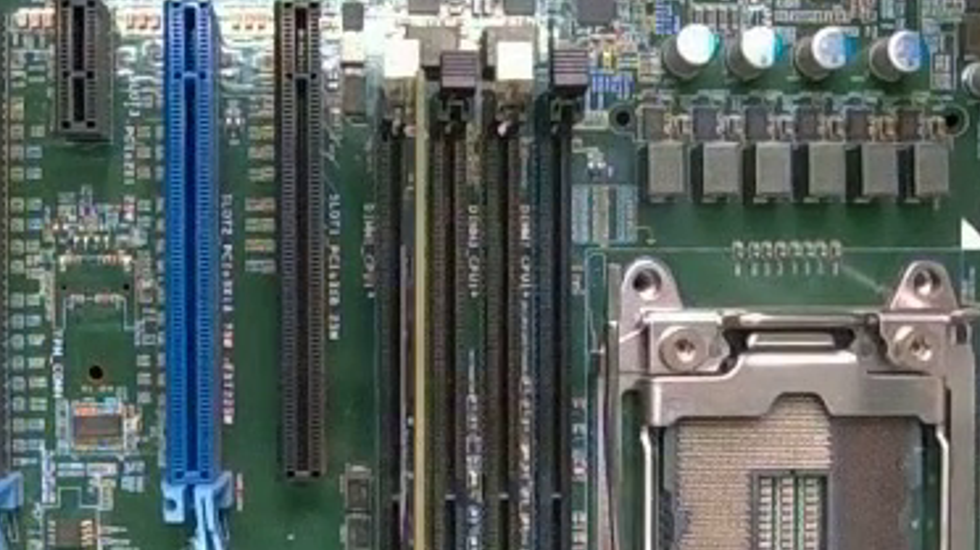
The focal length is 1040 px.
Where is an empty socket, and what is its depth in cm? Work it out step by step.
Location: (789, 514)
Endpoints: (639, 514), (976, 520)
Apparent size = √((976 − 639)² + (520 − 514)²) = 337 px
Actual size ≈ 6.9 cm
Depth = focal length × actual size / apparent size = 1040 × 6.9 / 337 = 21.3 cm
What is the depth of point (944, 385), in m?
0.200
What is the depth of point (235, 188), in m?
0.200
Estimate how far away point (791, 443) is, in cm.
20.1
